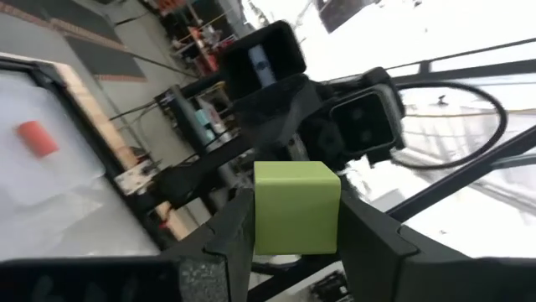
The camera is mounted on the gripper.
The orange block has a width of 1.5 in.
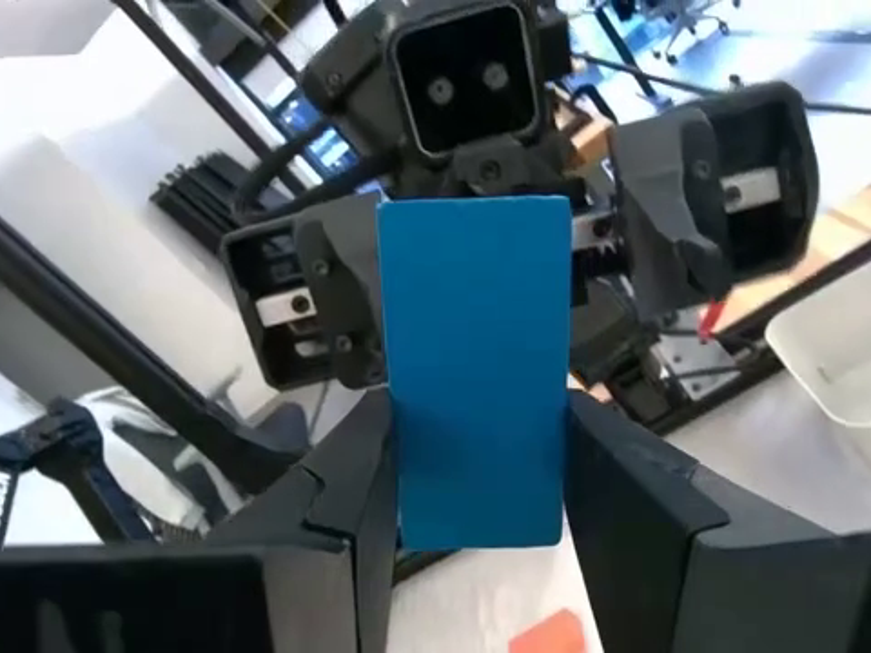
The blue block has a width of 1.1 in.
